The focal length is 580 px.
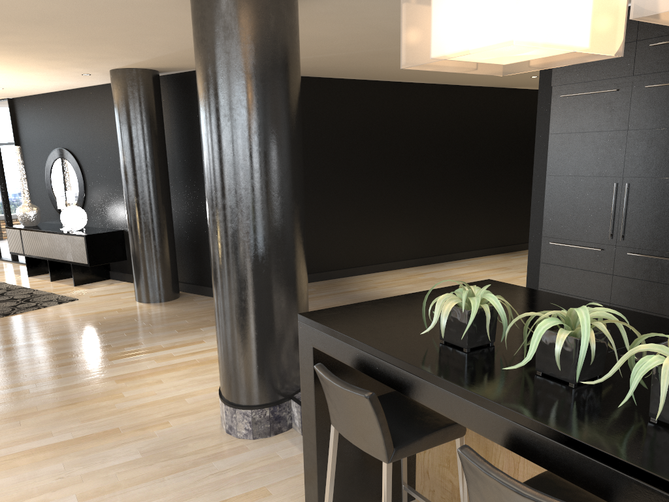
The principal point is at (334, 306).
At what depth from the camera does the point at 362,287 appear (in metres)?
7.80

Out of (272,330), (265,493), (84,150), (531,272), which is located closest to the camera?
(265,493)

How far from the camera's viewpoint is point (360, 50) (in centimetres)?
575

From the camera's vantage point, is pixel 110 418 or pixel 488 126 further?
pixel 488 126

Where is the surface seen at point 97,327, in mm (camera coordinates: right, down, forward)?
(-2543, 231, 6193)

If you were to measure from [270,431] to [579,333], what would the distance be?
7.85ft

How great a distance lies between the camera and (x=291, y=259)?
11.8 ft

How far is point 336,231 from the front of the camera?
8.22 metres

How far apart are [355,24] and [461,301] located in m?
3.45

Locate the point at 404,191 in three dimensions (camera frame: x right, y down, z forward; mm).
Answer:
(1061, -1738, 8710)

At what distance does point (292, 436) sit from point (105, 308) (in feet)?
13.8

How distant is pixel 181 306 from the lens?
701cm

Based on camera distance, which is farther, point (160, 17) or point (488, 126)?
point (488, 126)

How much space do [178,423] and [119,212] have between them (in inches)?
206

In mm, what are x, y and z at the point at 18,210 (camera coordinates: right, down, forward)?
(-4850, -1475, 8855)

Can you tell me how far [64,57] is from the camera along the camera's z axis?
5733 mm

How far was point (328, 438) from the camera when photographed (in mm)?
2602

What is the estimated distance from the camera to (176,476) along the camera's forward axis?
3264mm

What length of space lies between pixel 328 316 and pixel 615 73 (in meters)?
3.34

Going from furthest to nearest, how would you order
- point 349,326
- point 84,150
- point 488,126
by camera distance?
point 488,126 > point 84,150 > point 349,326

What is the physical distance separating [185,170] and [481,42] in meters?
5.96

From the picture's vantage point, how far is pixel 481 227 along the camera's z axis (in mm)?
9724

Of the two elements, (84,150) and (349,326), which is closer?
(349,326)
